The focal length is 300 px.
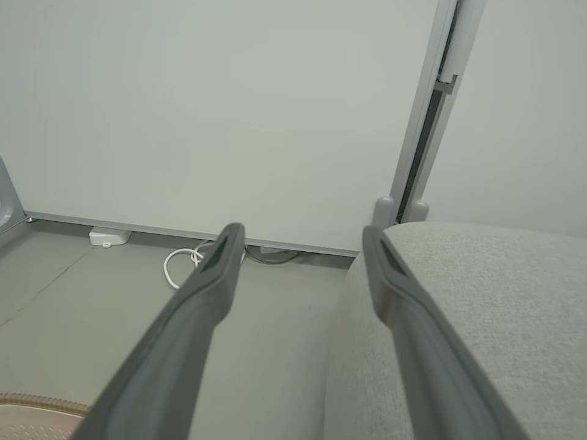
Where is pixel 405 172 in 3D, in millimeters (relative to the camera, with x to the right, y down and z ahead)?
(240, -102, 636)

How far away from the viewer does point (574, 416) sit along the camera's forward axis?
161 mm

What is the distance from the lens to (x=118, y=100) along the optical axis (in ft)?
2.061

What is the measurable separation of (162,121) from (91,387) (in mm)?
520

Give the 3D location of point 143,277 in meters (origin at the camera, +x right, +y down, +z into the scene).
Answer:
(-0.370, 0.141, 0.749)

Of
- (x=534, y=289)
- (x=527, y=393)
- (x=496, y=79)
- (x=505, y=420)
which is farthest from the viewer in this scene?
(x=496, y=79)

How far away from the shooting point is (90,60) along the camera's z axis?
1.941 feet

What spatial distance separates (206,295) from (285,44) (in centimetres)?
56.9

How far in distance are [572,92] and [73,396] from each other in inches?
40.64

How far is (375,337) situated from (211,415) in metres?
0.382

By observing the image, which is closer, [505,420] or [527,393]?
[505,420]

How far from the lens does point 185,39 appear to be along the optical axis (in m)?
0.552

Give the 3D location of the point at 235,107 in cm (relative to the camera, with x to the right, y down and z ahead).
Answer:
(-11.7, -22.8, 60.7)

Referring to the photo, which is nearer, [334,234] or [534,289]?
[534,289]

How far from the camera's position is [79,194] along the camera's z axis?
0.768 m

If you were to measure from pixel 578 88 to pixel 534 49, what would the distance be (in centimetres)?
11.7

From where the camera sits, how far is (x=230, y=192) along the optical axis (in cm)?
71.2

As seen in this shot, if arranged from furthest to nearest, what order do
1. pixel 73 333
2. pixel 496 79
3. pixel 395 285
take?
pixel 73 333 → pixel 496 79 → pixel 395 285

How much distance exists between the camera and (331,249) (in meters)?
0.762

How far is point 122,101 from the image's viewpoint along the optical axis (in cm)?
62.9

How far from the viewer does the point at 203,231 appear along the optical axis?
78.1 centimetres

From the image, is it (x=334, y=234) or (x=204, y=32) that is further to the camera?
(x=334, y=234)

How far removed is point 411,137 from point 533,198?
313 millimetres
